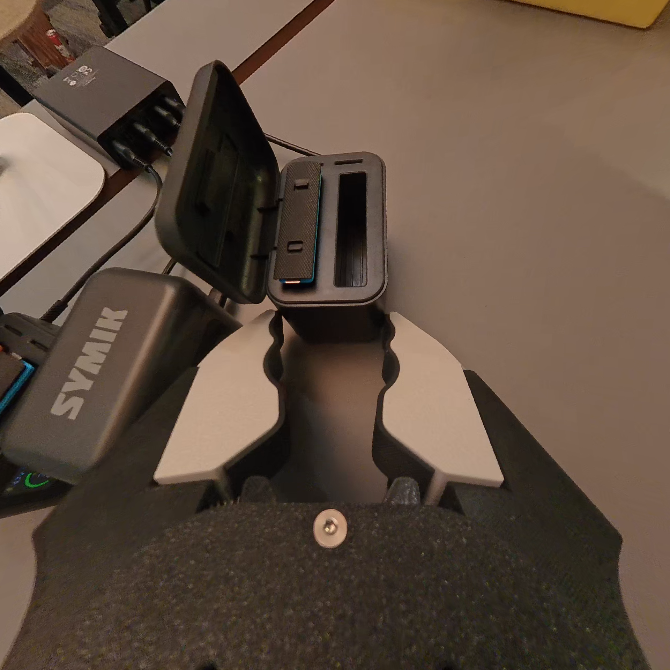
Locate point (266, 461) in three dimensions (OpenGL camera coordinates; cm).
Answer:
(-1.7, -3.1, -7.0)

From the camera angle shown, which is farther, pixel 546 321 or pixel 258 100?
pixel 258 100

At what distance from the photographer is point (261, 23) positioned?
0.26 metres

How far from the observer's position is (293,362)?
150 millimetres

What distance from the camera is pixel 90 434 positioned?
0.288ft

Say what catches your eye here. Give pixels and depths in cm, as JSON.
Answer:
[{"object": "black charger", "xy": [328, 290], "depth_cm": 10.5}]

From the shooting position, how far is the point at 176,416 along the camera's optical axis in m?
0.07

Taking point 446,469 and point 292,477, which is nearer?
point 446,469

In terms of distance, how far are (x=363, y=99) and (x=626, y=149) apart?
6.68 inches

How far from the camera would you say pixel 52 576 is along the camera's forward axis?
0.05 m

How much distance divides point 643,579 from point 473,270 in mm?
141

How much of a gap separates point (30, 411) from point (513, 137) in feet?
0.91

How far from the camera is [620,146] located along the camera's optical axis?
0.548ft

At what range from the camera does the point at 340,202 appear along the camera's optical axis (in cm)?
13.1

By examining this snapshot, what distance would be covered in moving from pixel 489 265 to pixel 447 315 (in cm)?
3.8

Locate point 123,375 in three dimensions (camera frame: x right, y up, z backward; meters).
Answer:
(-0.070, -0.013, -0.093)

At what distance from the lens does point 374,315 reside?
0.380 feet

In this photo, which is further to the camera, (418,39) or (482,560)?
(418,39)
